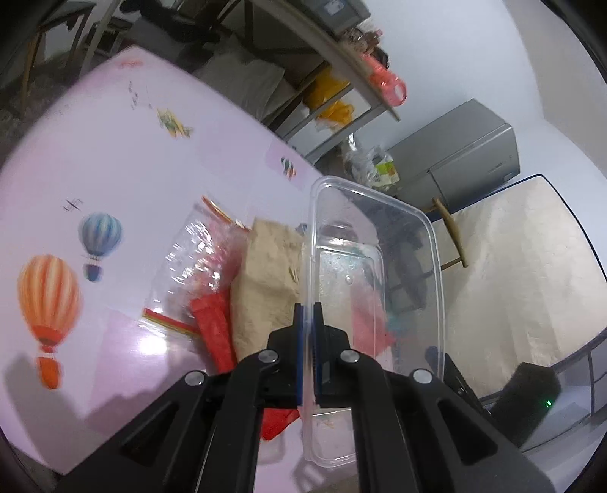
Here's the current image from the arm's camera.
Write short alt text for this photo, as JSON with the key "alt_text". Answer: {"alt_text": "Wrist camera view of a black gripper at a clear plastic container above a table with a patterned cloth and some packaging"}
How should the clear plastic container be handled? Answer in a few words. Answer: Grip its thin wall gently.
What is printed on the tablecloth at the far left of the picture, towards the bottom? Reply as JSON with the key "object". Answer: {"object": "orange striped hot-air balloon"}
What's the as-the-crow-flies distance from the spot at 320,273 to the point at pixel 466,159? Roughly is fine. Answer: 189 centimetres
